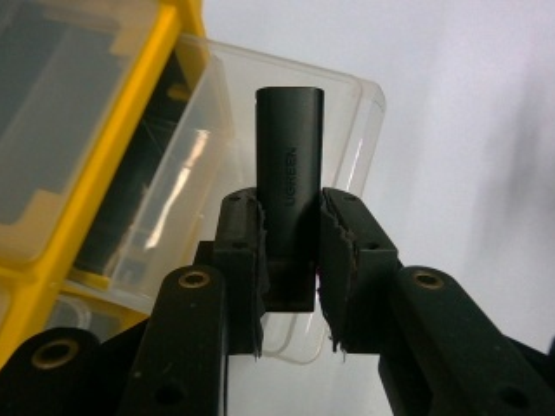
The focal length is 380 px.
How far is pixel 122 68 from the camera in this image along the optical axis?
145 millimetres

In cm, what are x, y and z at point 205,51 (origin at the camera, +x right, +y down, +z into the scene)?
(-3.4, -7.4, 17.5)

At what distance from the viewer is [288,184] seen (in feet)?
0.291

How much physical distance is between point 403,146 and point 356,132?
0.126 meters

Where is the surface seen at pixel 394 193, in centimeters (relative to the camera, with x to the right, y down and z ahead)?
(7.7, -1.0, 25.6)

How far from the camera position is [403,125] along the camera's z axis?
0.896 ft

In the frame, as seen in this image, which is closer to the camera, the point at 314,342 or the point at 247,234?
the point at 247,234

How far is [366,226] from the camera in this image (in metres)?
0.083

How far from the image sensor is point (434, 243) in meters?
0.245

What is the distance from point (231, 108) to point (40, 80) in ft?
0.309

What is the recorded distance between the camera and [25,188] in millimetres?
126

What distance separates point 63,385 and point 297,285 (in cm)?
5.7

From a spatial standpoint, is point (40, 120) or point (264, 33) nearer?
point (40, 120)

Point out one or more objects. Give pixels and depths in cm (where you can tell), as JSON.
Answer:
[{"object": "white tabletop", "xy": [510, 130], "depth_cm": 27.1}, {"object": "yellow organiser", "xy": [115, 148], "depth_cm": 14.1}, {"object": "small black adapter", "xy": [288, 186], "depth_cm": 8.9}, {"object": "clear plastic drawer", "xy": [358, 130]}]

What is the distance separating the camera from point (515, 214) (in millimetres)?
251

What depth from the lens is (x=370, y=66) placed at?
29.0 cm

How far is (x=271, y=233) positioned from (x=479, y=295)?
192 millimetres
